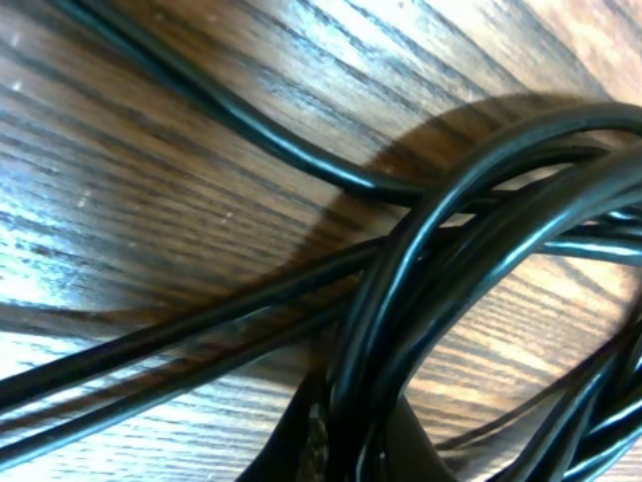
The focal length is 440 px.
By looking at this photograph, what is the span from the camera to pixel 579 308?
0.110 metres

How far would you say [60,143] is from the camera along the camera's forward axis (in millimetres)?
64

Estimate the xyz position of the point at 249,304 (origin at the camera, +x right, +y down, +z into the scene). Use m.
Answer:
(-0.013, 0.012, 0.081)

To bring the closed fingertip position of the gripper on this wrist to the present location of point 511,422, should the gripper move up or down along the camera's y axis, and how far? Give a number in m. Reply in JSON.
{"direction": "down", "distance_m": 0.021}

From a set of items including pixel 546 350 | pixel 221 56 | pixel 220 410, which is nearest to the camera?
pixel 221 56

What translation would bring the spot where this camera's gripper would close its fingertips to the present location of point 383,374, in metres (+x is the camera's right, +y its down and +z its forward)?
(0.004, -0.010, -0.017)

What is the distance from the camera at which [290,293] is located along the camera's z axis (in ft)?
0.270

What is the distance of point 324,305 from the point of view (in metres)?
0.088

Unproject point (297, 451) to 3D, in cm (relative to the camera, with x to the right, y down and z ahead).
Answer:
(-0.3, 3.0, 6.2)

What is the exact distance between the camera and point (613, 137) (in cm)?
8.7

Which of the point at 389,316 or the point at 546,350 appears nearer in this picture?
the point at 389,316

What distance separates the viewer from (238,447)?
0.100 metres

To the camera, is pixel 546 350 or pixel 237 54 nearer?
pixel 237 54

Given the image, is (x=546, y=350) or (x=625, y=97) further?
(x=546, y=350)

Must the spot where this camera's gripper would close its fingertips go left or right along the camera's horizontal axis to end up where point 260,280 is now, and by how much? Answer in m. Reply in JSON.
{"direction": "left", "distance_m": 0.019}

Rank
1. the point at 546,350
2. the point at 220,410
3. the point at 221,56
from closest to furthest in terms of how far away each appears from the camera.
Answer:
1. the point at 221,56
2. the point at 220,410
3. the point at 546,350

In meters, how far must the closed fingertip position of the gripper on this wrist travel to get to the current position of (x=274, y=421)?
0.020

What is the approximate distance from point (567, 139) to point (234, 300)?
0.071 m

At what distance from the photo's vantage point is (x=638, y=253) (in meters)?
0.080

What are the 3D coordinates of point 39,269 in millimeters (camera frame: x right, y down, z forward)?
(-43, 4, 71)

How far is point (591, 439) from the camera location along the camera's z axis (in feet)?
0.385

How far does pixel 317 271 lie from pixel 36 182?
0.045 meters

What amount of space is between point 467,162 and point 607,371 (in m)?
0.090

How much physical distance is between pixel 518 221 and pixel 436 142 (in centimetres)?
2.0

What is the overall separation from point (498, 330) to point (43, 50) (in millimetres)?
104

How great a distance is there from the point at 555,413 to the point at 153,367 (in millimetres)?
107

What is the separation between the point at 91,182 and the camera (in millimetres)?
67
